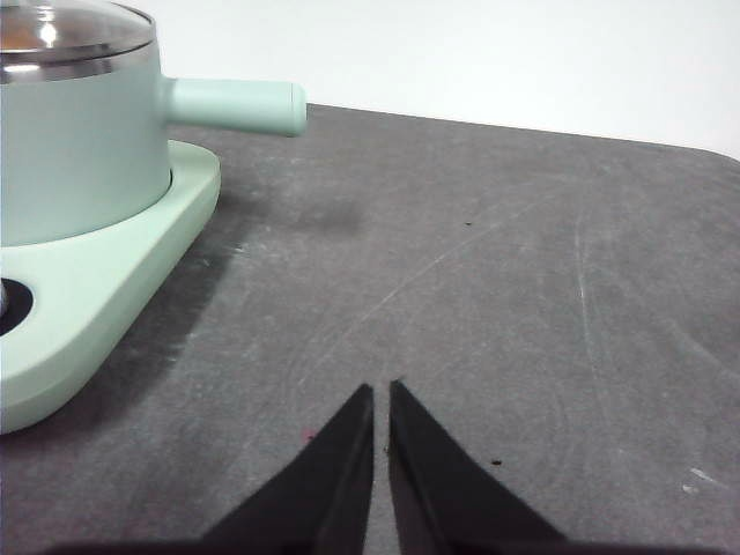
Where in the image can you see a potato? no potato visible
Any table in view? yes
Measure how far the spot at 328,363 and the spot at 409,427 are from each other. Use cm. 20.1
